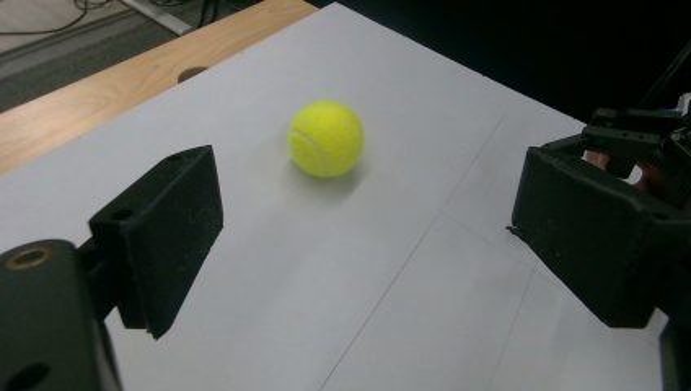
1. Find the distance between the point at x=427, y=362 and the camera.
A. 47.5 centimeters
B. 12.6 centimeters
C. 92.1 centimeters
D. 24.5 centimeters
D.
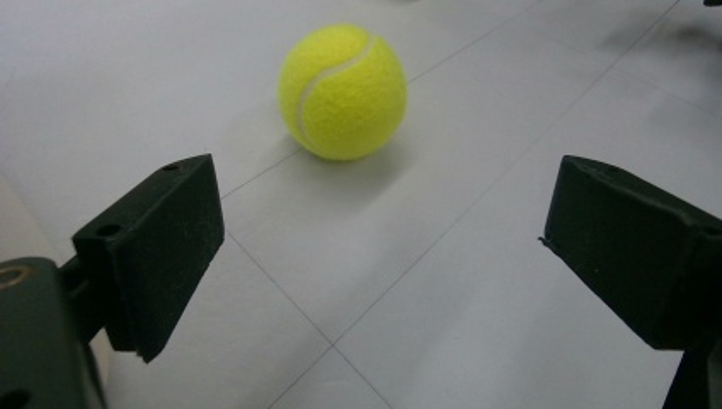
2. Find the distance between the point at x=605, y=84 and the camera.
A. 44.8 centimeters
B. 28.0 centimeters
C. 71.7 centimeters
D. 114.6 centimeters
B.
